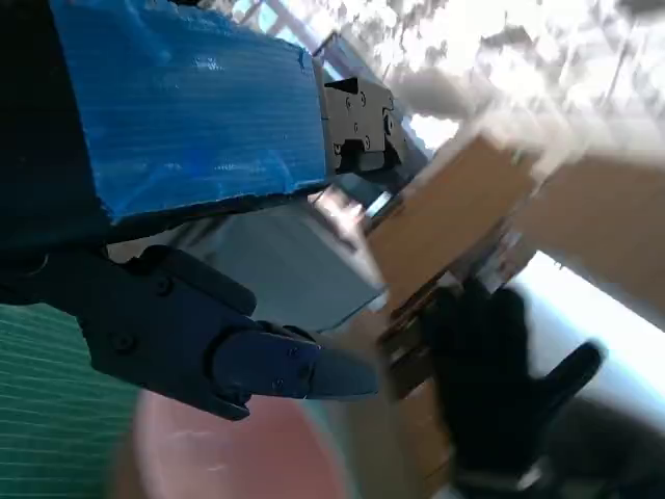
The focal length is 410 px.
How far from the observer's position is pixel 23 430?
0.27 metres

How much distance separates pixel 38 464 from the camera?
267 millimetres

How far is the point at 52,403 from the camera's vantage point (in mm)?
303

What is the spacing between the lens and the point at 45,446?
0.910 feet

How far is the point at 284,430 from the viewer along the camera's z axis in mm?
395

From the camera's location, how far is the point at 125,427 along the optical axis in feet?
1.10

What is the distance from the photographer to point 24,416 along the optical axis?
281 millimetres

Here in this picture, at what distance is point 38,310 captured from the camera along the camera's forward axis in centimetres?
35.3
